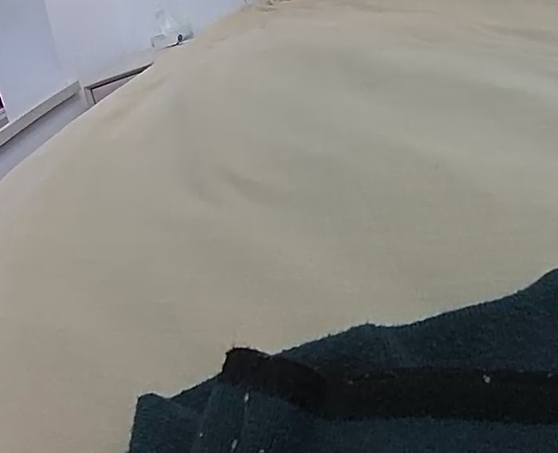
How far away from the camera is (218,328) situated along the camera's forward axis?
185mm

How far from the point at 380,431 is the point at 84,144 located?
441mm

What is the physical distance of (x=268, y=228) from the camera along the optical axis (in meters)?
0.240

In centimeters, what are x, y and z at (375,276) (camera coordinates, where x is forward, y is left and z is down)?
(19.0, -3.5, 1.8)

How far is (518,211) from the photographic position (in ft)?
0.686

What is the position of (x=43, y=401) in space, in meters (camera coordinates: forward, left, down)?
(0.178, 0.092, 0.057)

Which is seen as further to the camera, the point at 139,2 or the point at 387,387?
the point at 139,2

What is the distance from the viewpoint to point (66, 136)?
0.549 metres

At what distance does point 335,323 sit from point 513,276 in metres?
0.065

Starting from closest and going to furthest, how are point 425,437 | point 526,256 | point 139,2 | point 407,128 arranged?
point 425,437, point 526,256, point 407,128, point 139,2

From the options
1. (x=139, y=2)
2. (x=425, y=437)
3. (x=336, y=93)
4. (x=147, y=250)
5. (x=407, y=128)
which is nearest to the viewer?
(x=425, y=437)

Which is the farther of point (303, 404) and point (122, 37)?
point (122, 37)

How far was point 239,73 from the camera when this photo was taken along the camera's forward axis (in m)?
0.565

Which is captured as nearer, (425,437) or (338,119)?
(425,437)

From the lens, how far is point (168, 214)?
28.3cm

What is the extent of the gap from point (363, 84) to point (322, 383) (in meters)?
0.329

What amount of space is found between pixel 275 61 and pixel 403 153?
1.122 ft

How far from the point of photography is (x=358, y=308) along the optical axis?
0.175 metres

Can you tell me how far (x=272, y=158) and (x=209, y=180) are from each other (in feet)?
0.130

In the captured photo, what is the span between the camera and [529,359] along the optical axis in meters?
0.136

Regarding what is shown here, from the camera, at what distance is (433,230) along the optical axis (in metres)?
0.208

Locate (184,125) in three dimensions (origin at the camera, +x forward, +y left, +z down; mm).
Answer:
(432, 81, -85)

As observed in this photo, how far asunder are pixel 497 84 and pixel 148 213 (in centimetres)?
26.8
